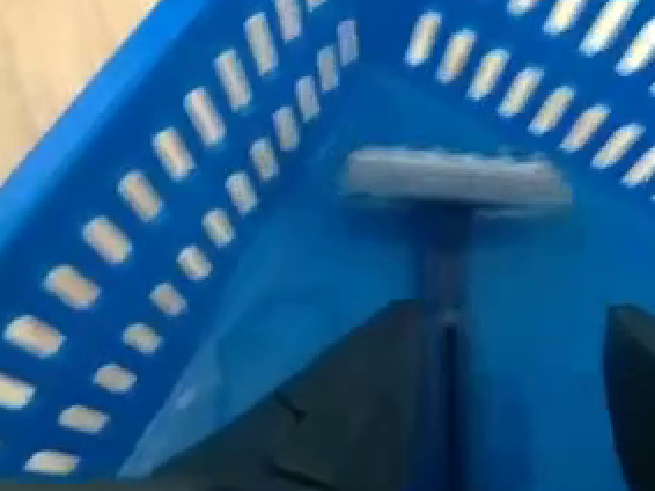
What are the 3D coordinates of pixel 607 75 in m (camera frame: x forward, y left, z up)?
(0.124, -0.049, 0.030)

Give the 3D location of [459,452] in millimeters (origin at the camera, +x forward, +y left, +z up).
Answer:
(130, -23, -36)

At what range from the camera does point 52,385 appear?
10.5 centimetres

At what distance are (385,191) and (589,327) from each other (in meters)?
0.047

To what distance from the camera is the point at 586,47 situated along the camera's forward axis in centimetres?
12.3

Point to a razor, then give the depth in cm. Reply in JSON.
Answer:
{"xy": [459, 198], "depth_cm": 13.6}

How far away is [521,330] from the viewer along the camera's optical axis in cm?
13.9

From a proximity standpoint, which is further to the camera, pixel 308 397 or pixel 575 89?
pixel 575 89

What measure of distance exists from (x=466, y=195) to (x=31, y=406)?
2.98 inches

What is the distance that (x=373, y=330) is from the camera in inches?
3.76

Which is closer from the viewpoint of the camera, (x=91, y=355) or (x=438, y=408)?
(x=91, y=355)

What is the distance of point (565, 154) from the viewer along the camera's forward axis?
0.144 m

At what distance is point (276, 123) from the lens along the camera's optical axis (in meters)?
0.128

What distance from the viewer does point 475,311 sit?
0.454 feet

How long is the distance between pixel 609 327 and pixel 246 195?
6.8 cm

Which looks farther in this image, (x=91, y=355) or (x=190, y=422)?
(x=190, y=422)

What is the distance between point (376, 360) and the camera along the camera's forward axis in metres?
0.085
